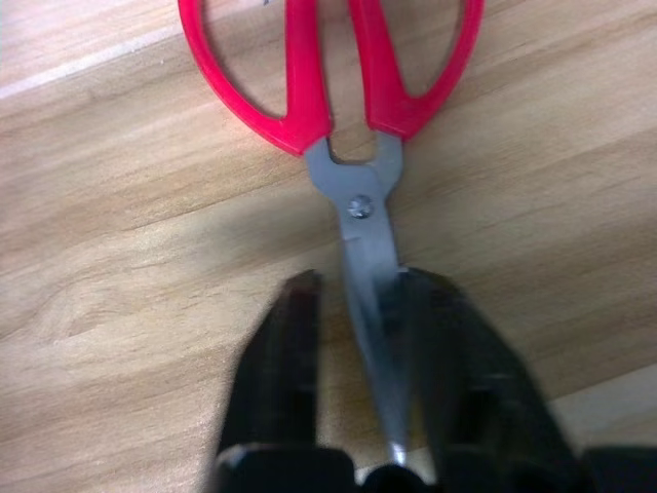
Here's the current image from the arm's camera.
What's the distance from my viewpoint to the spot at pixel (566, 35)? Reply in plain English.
The camera is 12.3 centimeters from the spot at pixel (566, 35).
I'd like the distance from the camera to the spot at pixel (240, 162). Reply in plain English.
Depth: 12.7 centimeters.
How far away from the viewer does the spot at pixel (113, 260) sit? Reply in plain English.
Its depth is about 12.6 centimeters.
